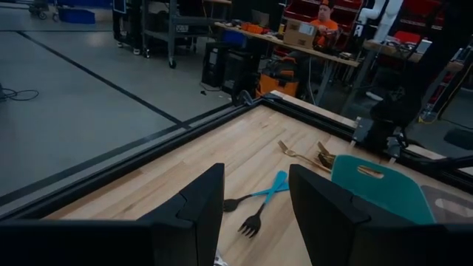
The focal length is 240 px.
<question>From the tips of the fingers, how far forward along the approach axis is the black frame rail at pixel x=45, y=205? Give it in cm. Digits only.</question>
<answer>17.6</answer>
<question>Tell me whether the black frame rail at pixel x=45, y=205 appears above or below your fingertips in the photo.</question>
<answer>below</answer>
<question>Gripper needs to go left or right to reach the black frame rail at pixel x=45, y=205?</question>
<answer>left</answer>
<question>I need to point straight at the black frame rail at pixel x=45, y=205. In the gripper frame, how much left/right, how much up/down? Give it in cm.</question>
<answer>left: 27.6; down: 14.7</answer>
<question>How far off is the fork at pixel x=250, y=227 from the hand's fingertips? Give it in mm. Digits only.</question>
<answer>294</answer>
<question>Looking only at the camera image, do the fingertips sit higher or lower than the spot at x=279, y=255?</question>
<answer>higher</answer>
